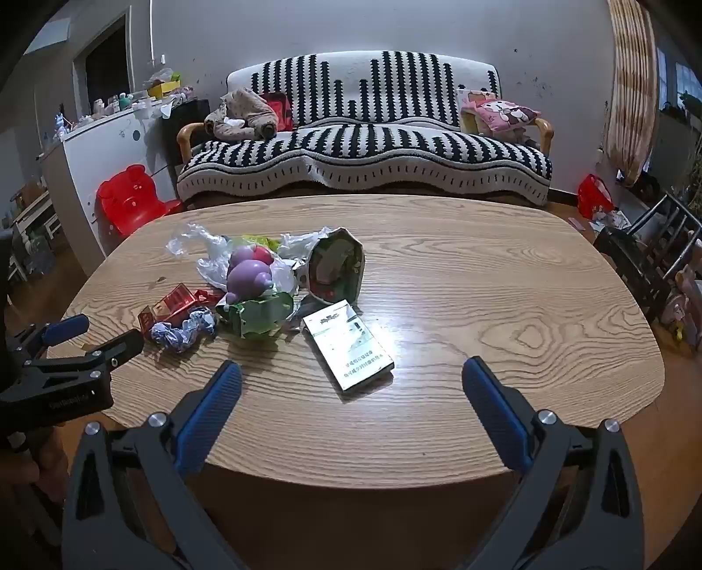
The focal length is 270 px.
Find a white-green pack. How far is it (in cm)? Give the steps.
Position in the image: (348, 344)
Edge pixels: (323, 356), (368, 328)
Span in pixels = √((368 − 323)² + (356 − 328)²) = 53 px
Physical span ≈ 5.6 cm
Depth = focal length × physical span ÷ span in pixels = 270 × 5.6 ÷ 53 = 28.5 cm
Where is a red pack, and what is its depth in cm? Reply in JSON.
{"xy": [169, 304], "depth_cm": 31.4}
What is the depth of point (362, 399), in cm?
24.3
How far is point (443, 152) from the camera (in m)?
0.872
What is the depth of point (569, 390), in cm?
21.5
